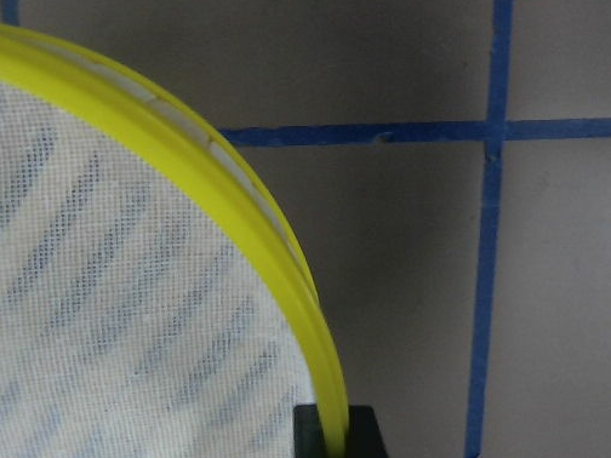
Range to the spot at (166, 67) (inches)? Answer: about 10.8 inches
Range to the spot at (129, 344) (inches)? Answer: about 6.2 inches
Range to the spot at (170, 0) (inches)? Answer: about 10.6 inches
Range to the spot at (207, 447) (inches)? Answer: about 6.5 inches
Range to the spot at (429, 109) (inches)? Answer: about 11.4 inches
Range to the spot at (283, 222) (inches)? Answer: about 6.0 inches
